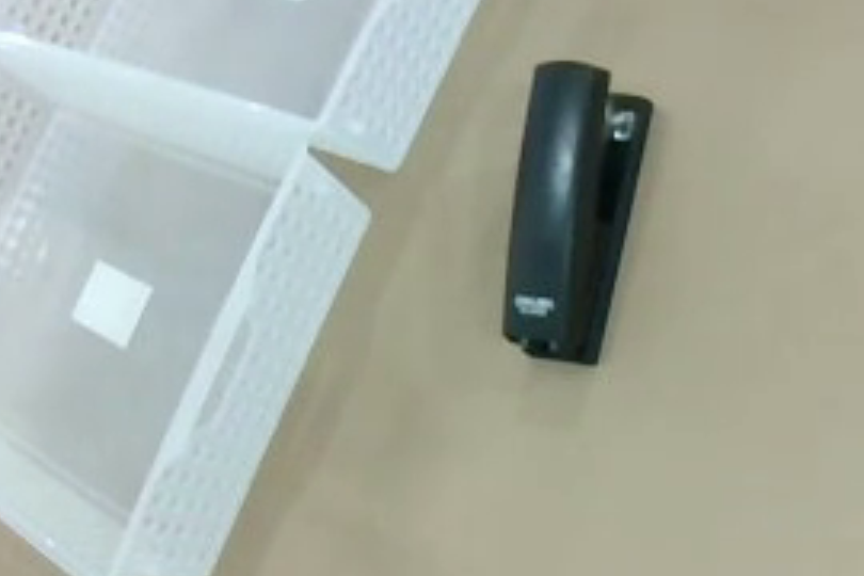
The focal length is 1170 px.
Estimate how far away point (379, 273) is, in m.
0.534
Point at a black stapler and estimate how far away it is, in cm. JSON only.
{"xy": [571, 212], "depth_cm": 44.7}
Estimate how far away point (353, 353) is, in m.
0.528
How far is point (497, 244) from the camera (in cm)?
51.2
